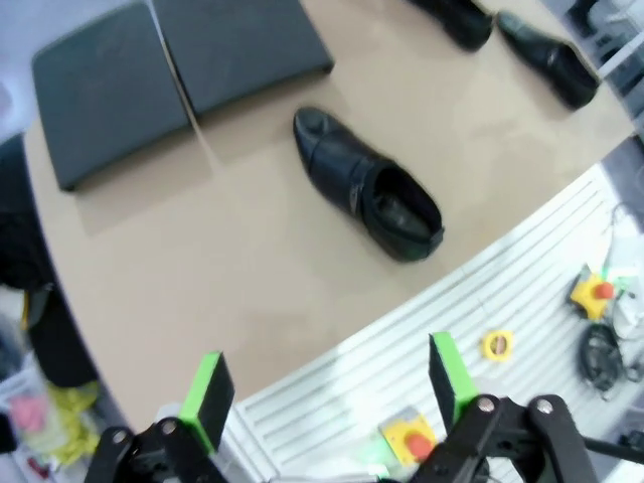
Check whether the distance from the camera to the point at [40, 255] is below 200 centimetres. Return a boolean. True
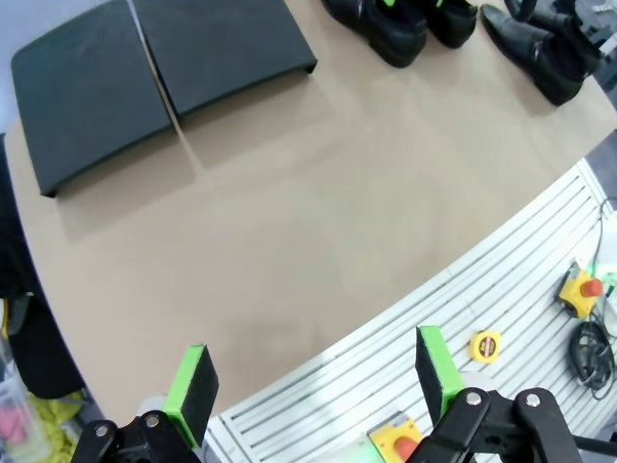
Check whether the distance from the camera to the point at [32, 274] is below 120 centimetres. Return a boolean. True
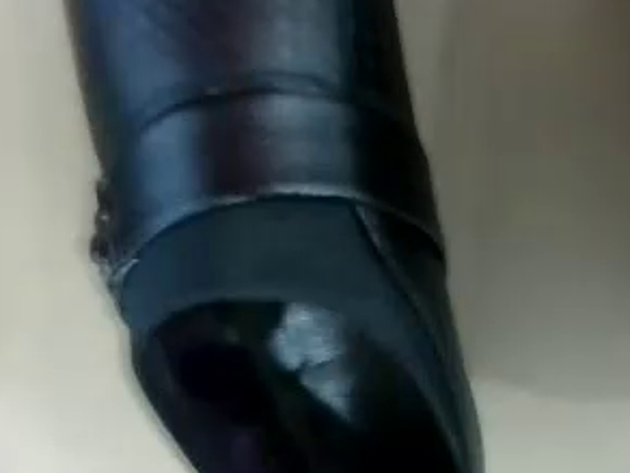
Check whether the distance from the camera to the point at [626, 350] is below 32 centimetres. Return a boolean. True
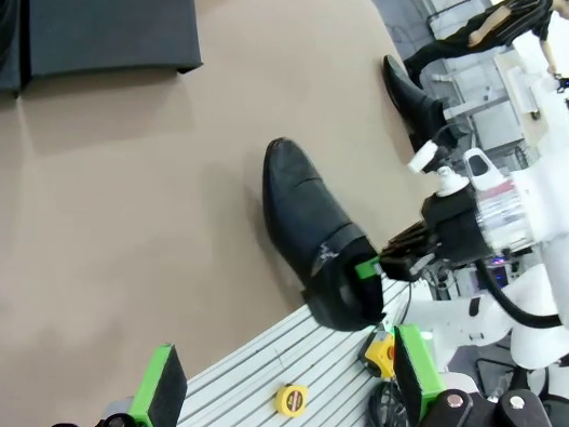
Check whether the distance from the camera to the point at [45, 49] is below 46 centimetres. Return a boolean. True
